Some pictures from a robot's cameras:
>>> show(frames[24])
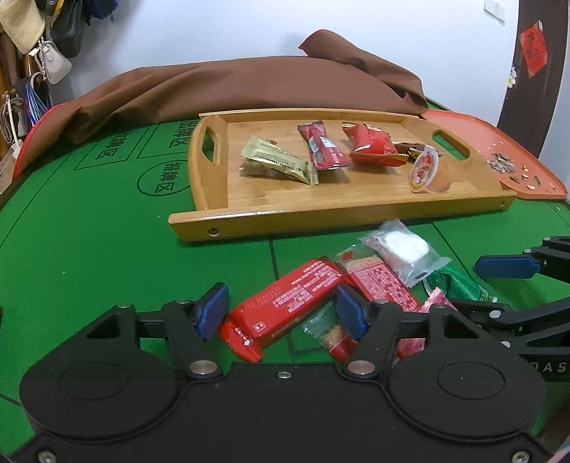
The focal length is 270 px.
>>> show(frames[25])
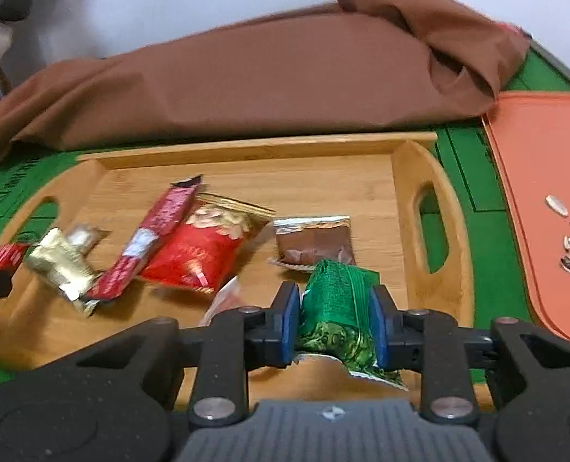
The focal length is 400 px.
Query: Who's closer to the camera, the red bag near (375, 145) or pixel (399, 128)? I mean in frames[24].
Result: red bag near (375, 145)
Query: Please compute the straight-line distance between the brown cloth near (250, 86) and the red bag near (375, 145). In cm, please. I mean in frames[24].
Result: 27.7
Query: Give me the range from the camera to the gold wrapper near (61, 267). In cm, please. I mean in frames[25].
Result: 28.1
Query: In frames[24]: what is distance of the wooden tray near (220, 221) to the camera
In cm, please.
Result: 19.1
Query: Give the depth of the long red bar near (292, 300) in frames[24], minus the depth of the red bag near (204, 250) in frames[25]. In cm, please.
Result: -9.9
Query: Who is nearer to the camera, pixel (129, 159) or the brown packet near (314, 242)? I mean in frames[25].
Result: brown packet near (314, 242)
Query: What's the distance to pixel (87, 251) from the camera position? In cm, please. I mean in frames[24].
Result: 19.4
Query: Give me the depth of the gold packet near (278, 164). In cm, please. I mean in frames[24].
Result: 25.2
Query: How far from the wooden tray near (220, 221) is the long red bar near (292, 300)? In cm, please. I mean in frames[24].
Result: 8.0
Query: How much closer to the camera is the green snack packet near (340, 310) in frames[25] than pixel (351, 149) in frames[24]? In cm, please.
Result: 19.2
